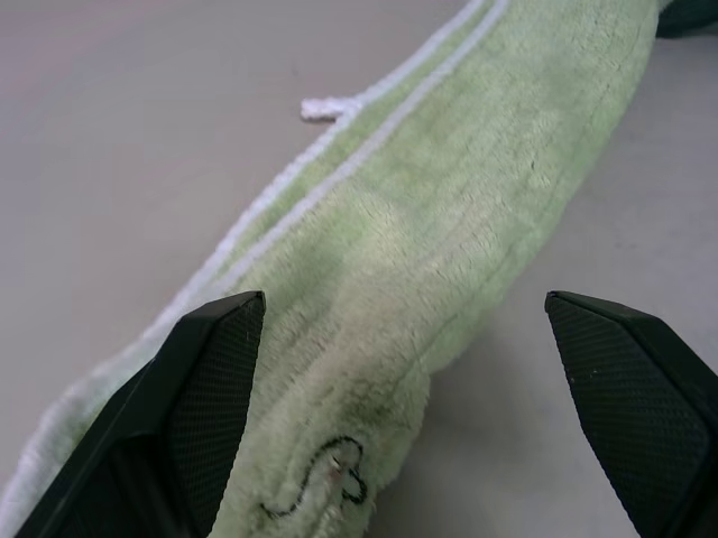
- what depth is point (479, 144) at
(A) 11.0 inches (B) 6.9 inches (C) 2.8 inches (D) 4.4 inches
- B
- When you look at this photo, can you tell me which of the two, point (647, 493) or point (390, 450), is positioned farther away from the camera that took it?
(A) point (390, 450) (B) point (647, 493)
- A
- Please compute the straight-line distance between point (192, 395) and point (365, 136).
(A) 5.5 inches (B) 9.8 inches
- A
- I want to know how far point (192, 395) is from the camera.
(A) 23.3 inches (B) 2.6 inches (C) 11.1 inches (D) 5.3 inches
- B
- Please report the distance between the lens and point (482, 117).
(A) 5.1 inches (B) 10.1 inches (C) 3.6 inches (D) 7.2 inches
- D
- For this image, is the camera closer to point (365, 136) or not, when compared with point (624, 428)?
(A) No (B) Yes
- A
